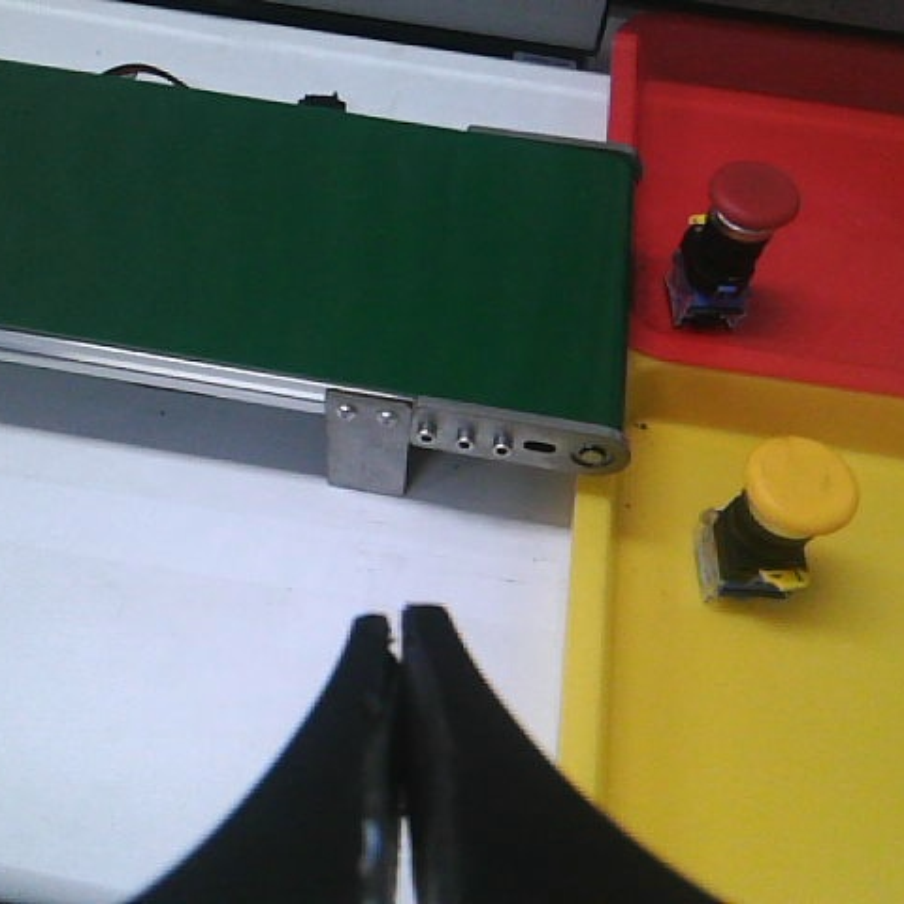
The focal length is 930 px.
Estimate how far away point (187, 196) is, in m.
0.391
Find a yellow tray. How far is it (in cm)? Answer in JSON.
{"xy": [797, 748], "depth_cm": 34.4}
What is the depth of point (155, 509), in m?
0.391
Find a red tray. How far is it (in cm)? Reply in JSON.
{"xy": [876, 290], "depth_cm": 46.9}
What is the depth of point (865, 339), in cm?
45.0
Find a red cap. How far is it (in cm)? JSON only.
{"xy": [756, 196], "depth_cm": 39.1}
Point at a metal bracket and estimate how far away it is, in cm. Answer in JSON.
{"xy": [366, 424], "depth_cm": 35.5}
